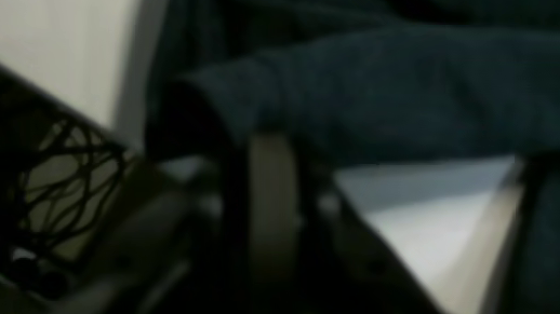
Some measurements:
### Can you tell how far the spot at 41,13 is from the camera? Round it.
Approximately 14 centimetres

### Need depth of the spot at 464,292 from the camera. Round it.
Approximately 17 centimetres

### Check: the spot at 548,49 nearer than 38 centimetres to camera?
Yep

